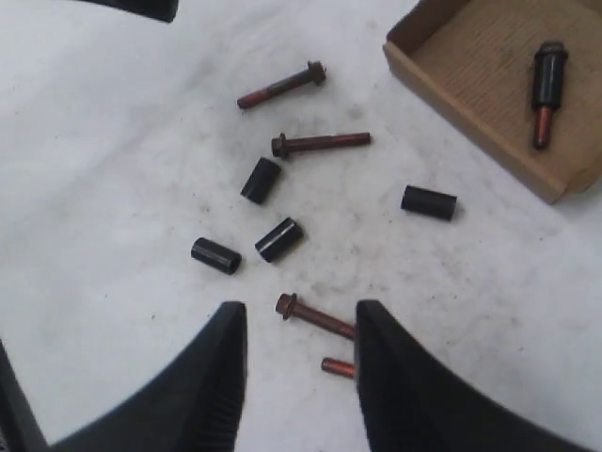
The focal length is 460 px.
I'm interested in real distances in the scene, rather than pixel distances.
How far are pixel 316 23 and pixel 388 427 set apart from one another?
34.9cm

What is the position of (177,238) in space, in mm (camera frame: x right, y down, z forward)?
(-98, 27, 363)

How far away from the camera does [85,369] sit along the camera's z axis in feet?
1.171

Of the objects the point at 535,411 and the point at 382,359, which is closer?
the point at 382,359

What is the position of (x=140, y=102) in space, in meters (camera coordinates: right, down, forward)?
(-0.140, -0.089, 0.403)

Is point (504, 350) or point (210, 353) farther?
point (504, 350)

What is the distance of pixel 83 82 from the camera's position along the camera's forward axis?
424 mm

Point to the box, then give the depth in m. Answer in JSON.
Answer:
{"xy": [469, 122], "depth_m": 0.295}

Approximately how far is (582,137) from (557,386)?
15.9 centimetres

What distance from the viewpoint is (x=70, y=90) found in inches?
16.75

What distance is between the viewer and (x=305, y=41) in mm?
377

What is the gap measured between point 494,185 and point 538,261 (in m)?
0.056

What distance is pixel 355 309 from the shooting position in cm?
31.7

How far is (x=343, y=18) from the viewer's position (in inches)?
14.71

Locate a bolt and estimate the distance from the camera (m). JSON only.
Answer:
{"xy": [315, 319], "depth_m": 0.312}

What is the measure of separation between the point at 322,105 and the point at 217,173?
3.89 inches

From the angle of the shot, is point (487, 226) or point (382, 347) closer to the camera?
point (382, 347)

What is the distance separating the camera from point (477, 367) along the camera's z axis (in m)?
0.290

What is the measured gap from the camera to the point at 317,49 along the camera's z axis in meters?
0.373
